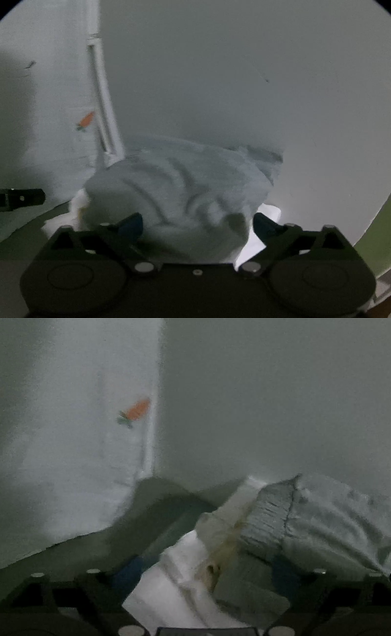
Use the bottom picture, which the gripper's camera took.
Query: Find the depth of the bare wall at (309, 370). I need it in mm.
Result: 298 mm
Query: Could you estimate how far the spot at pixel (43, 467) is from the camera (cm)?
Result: 40.0 cm
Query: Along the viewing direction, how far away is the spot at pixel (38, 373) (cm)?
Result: 32.0 cm
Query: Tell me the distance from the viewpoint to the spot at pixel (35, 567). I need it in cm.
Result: 37.0 cm
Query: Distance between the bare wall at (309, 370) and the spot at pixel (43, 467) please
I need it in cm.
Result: 45.9 cm
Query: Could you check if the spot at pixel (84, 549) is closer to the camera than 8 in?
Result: nope
